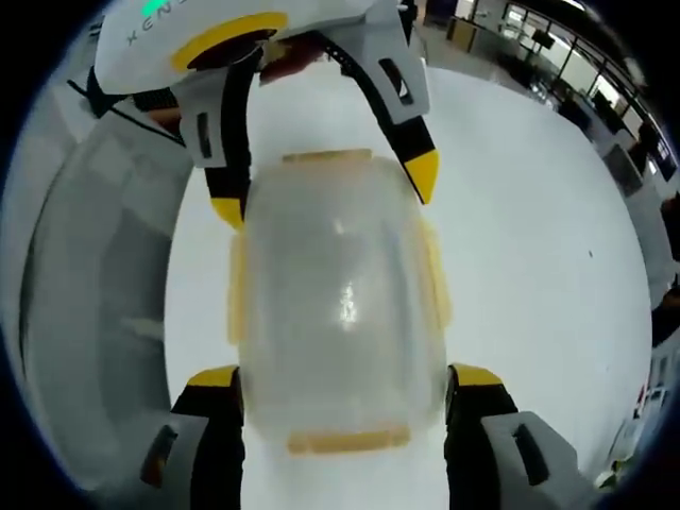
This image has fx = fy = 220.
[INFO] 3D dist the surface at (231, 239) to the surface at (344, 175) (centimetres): 13.1
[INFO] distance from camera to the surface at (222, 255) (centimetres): 19.7
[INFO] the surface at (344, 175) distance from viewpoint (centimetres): 14.5
